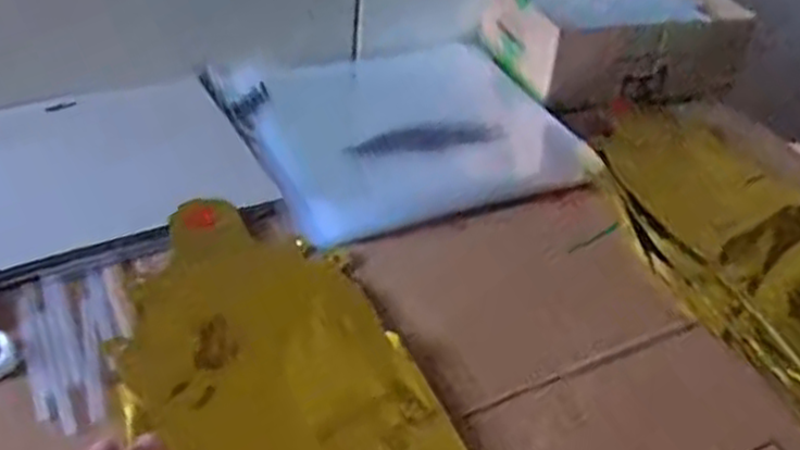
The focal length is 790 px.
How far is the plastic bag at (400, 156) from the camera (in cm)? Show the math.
Endpoints: (199, 77), (601, 168)
True size ≈ 30.0 cm
Apparent size = √((601 - 199)² + (168 - 77)²) = 412 px
Distance = focal length · true size / apparent size = 790 · 30.0 / 412 = 57.5 cm
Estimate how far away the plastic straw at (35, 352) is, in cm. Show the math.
Endpoints: (28, 297), (45, 421)
True size ≈ 6.3 cm
Apparent size = √((45 - 28)² + (421 - 297)²) = 125 px
Distance = focal length · true size / apparent size = 790 · 6.3 / 125 = 39.8 cm
